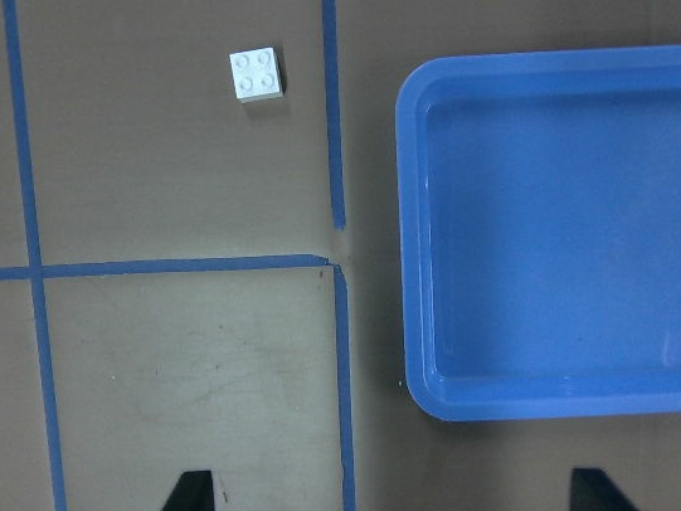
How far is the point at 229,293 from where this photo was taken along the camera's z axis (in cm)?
46.6

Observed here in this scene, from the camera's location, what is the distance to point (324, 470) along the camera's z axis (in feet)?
1.563

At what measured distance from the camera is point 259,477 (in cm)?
47.9

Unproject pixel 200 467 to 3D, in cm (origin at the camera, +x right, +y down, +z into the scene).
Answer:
(-11.5, 17.5, 48.0)

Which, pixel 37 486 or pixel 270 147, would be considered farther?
pixel 37 486

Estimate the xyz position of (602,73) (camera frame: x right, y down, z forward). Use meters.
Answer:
(0.189, -0.131, 0.418)

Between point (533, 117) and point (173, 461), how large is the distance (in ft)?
1.308

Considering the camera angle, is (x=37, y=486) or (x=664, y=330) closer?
(x=664, y=330)

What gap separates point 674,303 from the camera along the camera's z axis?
453 mm

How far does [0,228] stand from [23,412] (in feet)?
0.498

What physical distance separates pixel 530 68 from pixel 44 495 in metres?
0.513

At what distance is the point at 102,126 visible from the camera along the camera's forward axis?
0.458 metres

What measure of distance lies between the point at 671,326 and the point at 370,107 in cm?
29.3

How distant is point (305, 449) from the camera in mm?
476

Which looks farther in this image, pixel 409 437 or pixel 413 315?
pixel 409 437

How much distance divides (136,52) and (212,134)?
8.4cm

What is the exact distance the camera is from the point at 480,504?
18.70 inches

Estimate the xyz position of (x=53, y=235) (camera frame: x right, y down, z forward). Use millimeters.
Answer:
(-228, -15, 467)

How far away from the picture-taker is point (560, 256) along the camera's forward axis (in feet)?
1.487

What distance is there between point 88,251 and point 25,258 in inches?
2.04

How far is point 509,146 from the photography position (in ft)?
1.468
